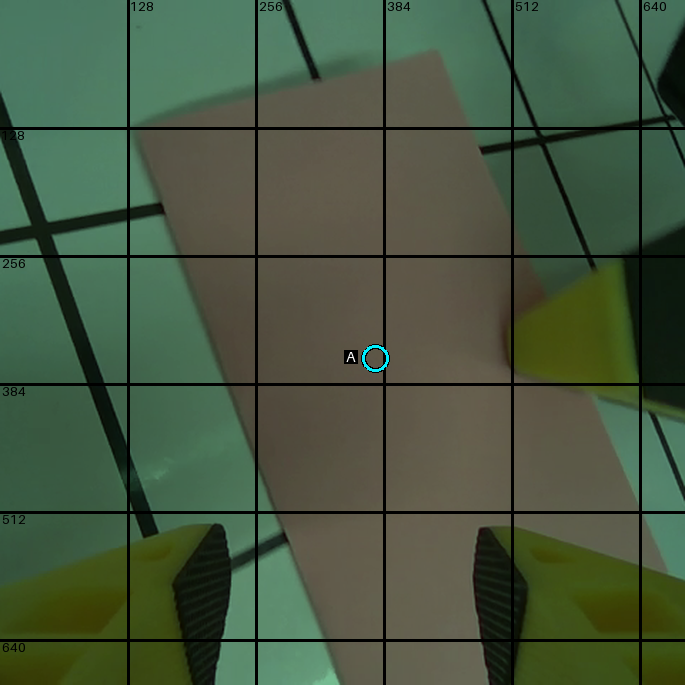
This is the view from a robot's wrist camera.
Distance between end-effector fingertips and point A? about 0.087m
